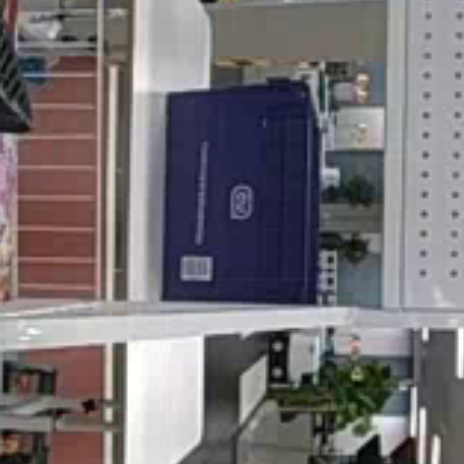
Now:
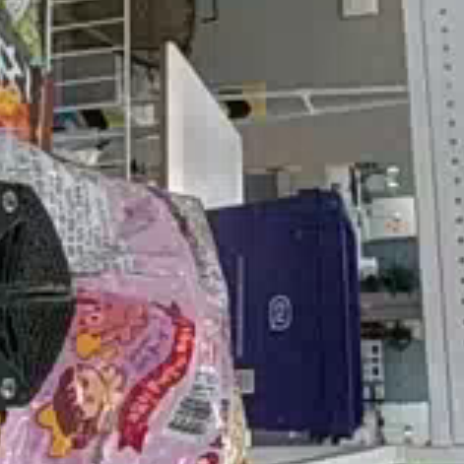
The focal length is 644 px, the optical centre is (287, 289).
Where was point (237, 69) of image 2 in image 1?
out of view
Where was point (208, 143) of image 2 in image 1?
[176, 22]
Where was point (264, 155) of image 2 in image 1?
[231, 46]
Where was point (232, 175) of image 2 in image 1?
[199, 61]
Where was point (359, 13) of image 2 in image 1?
out of view
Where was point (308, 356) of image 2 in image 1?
[267, 246]
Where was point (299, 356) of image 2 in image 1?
[258, 246]
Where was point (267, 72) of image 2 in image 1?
out of view
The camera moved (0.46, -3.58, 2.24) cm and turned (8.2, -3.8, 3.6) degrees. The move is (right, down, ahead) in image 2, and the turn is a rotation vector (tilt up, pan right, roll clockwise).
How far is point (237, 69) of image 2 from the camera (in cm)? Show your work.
Match in image 1: out of view, so can't triangulate
Estimated depth ≈ 236.6 cm
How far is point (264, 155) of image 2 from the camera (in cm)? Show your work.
Match in image 1: (231, 46)
Lens distortion: small
With the camera's turn undone = (231, 46) rotated by (-8.2, 3.8, -3.6) degrees = (264, 150)
Parallax in y = 150 - 155 = -5 px, too small to triangulate
Estimated depth ≈ 283.0 cm
